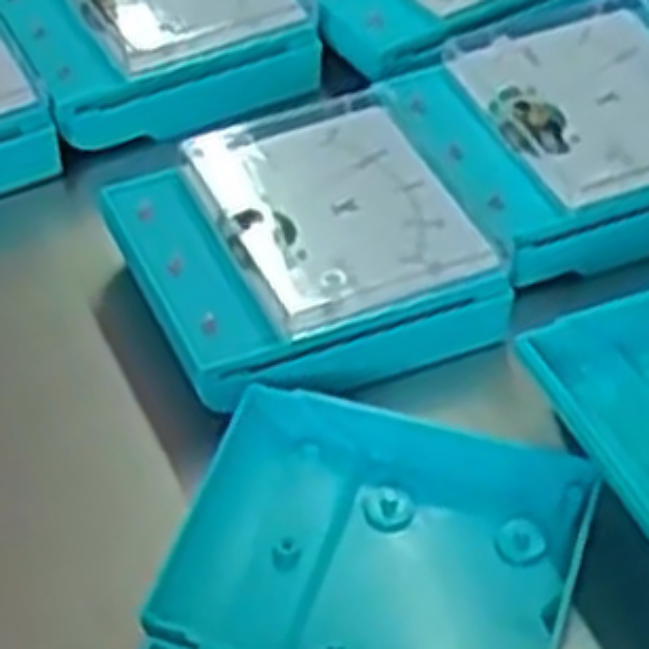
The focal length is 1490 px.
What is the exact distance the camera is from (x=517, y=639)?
44.1 cm

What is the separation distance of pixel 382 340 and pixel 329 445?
0.043m

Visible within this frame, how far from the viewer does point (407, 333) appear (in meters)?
0.512

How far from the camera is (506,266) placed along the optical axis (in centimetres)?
51.5

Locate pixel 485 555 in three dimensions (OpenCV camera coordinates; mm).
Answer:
(50, 72, 466)

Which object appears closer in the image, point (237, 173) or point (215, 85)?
point (237, 173)

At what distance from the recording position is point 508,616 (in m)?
0.448

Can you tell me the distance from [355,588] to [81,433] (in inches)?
5.48

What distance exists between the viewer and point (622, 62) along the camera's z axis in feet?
1.938

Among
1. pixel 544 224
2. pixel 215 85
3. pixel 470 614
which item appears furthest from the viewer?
pixel 215 85

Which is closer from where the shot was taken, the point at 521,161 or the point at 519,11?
the point at 521,161

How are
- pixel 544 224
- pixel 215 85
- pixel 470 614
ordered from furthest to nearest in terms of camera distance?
pixel 215 85
pixel 544 224
pixel 470 614

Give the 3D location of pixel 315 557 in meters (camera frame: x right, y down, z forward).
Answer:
(-0.003, 0.072, 0.461)

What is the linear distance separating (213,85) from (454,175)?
11.0 cm

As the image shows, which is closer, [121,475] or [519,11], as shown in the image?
[121,475]

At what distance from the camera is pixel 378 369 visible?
1.696 feet

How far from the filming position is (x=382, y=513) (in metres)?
0.475

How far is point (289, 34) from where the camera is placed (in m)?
0.601

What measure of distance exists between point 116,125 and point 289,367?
15.2 cm

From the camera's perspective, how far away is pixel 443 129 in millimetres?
562

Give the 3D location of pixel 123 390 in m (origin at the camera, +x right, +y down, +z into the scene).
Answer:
(-0.072, 0.023, 0.529)

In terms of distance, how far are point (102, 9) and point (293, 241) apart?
6.09 inches

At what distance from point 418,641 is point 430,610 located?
0.48 inches
